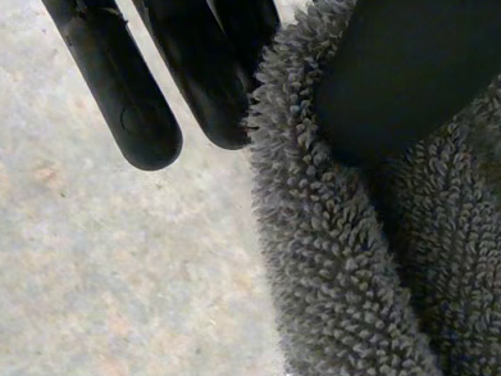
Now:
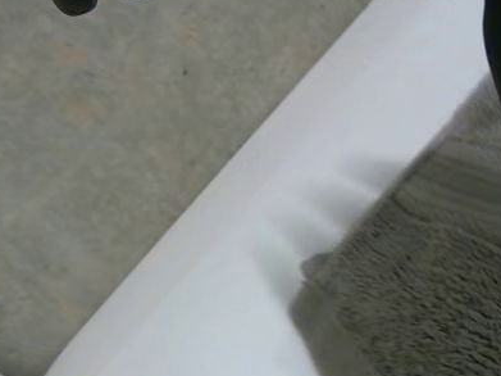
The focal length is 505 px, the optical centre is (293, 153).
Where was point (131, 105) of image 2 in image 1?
[149, 370]
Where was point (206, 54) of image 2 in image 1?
[218, 339]
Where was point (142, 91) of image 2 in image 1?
[162, 361]
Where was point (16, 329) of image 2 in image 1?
out of view
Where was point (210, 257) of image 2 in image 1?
out of view
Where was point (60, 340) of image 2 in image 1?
out of view
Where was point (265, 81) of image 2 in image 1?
[258, 368]
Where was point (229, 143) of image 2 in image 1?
out of view
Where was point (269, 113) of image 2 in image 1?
out of view
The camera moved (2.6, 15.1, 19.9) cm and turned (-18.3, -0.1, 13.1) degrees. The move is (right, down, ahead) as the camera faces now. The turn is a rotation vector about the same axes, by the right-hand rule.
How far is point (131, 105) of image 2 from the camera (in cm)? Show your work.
Same point in image 1: (149, 370)
Lens distortion: small
With the camera's turn undone = (149, 370) rotated by (18.3, 0.1, -13.1) degrees = (193, 222)
Shift in y = 222 − 105 = 117 px
Pixels from centre = 222 − 153 = 69 px
Depth = (focal length × move down − pixels from centre × move ahead) / shift = (505 × 15.1 − 69 × 19.9) / 117 = (7625.5 − 1373.1) / 117 = 6252.4 / 117 = 53.4 cm
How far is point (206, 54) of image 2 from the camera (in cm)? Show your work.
Same point in image 1: (218, 339)
Lens distortion: small
With the camera's turn undone = (218, 339) rotated by (18.3, 0.1, -13.1) degrees = (247, 182)
Shift in y = 182 − 54 = 128 px
Pixels from centre = 182 − 153 = 29 px
Depth = (focal length × move down − pixels from centre × move ahead) / shift = (505 × 15.1 − 29 × 19.9) / 128 = (7625.5 − 577.1) / 128 = 7048.4 / 128 = 55.1 cm
